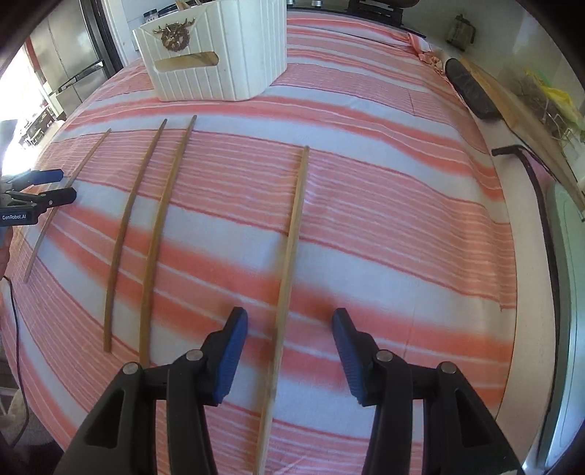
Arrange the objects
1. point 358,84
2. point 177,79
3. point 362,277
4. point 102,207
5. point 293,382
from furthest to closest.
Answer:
1. point 358,84
2. point 177,79
3. point 102,207
4. point 362,277
5. point 293,382

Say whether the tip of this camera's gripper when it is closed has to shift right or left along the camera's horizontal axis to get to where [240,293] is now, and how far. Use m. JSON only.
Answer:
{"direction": "left", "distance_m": 0.029}

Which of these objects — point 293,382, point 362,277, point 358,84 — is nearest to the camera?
point 293,382

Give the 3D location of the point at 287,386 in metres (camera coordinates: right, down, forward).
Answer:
(-0.001, 0.074, 0.109)

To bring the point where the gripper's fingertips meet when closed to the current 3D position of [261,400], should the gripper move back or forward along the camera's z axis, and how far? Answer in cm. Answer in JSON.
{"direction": "back", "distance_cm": 2.4}

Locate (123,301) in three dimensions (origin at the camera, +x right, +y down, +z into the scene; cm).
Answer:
(-11.6, 3.4, 12.4)

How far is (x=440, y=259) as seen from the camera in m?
0.133

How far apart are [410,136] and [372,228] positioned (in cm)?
12.2

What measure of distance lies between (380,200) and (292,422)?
0.156 meters

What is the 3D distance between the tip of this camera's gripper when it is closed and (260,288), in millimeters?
23

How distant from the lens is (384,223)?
144mm

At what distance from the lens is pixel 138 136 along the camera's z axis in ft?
0.619

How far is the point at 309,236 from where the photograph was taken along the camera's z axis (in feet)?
0.463

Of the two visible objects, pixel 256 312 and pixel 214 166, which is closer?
pixel 256 312

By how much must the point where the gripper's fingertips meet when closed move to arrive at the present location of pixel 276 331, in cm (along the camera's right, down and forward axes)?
(-0.8, 0.8, -0.8)

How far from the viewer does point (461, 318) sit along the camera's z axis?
11.6cm

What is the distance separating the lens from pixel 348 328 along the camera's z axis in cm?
9.8

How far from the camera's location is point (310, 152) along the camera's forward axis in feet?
0.551

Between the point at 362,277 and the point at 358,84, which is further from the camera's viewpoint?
the point at 358,84

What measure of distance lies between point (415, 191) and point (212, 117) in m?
0.202

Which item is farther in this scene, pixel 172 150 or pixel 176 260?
pixel 172 150

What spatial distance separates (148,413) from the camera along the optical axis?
52 millimetres

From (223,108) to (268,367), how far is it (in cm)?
23.9

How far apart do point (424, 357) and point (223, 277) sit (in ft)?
0.444

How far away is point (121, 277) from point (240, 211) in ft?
0.335

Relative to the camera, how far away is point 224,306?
12.6cm

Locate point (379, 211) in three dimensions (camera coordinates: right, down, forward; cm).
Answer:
(6.4, -2.9, 14.7)
